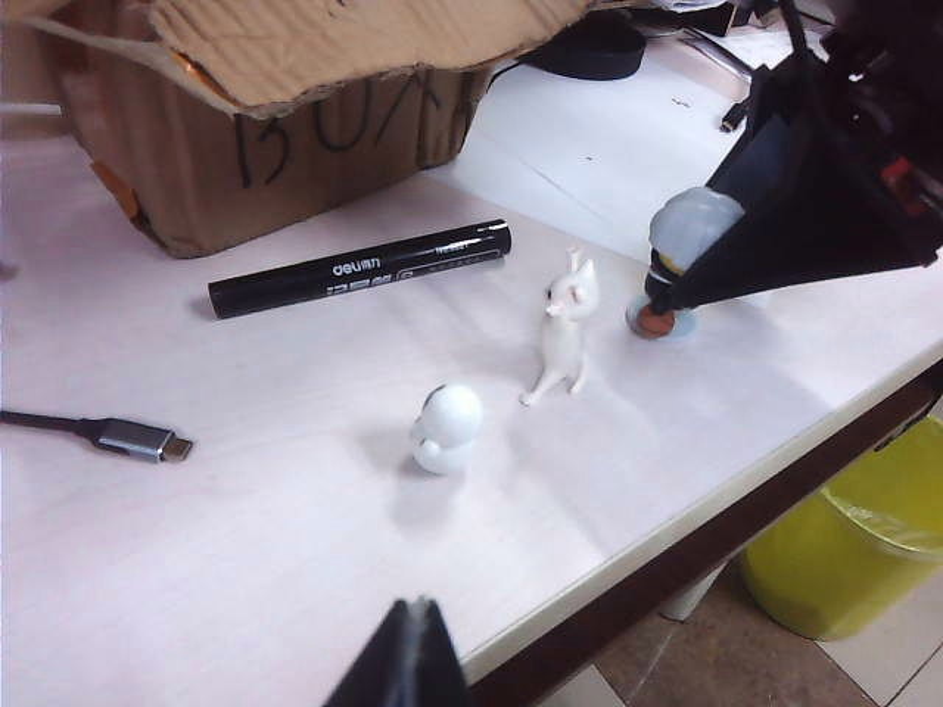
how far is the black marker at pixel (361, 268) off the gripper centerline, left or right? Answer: Estimate: 4.7 cm to the left.
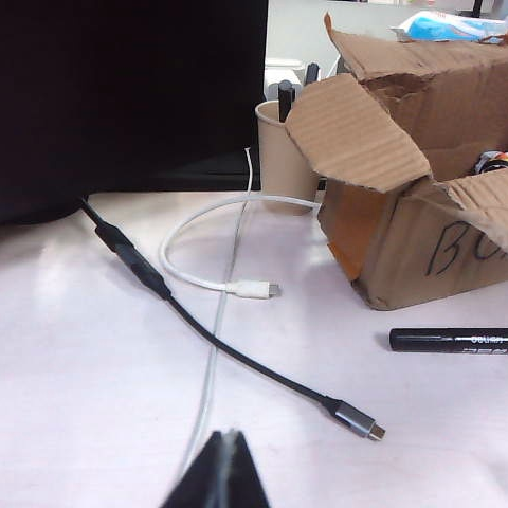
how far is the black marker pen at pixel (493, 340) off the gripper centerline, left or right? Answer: Estimate: 15.1 cm to the right.
